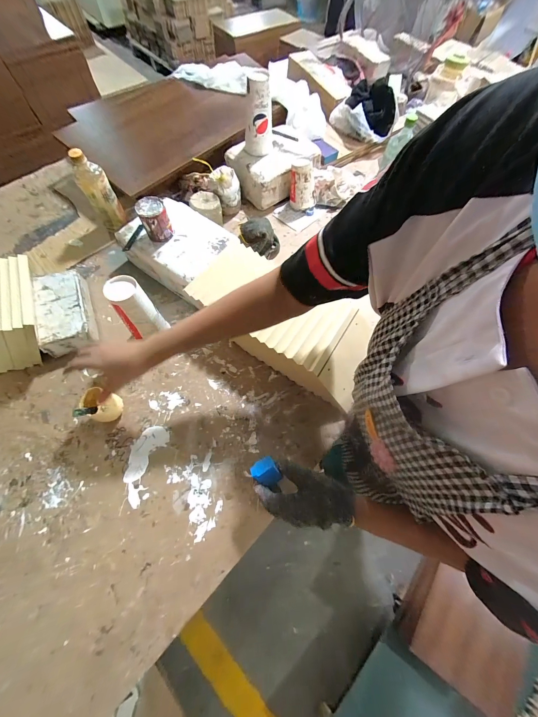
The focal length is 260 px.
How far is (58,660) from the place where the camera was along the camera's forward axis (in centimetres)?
38.8

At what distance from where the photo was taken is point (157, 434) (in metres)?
0.54

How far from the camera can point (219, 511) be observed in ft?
1.57

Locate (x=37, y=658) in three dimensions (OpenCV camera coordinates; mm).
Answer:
(-351, 455, 391)

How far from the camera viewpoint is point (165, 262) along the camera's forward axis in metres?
0.62

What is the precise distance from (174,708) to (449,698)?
952 millimetres

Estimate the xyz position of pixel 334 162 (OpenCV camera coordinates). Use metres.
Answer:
(0.241, -0.720, 0.944)

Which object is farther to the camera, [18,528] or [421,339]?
[18,528]

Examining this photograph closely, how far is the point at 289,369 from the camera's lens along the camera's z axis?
1.991 ft

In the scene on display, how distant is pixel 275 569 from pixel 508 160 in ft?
4.50

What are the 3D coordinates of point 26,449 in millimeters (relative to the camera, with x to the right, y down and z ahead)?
(-490, 184, 521)

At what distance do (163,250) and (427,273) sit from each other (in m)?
0.60

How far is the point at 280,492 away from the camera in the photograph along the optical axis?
1.317 feet

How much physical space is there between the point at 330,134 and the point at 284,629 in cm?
190.3

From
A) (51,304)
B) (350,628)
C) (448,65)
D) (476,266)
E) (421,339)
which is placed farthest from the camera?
(350,628)

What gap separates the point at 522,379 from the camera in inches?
6.45

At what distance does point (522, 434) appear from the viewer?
172 millimetres

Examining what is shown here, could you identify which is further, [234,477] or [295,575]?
[295,575]

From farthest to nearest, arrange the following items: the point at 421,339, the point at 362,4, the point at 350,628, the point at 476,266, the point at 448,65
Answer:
the point at 362,4 → the point at 350,628 → the point at 448,65 → the point at 421,339 → the point at 476,266

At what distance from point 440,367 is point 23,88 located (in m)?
2.41

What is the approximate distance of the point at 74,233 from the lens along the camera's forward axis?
2.581 feet

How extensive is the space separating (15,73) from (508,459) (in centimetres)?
248.1

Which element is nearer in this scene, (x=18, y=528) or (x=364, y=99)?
(x=18, y=528)
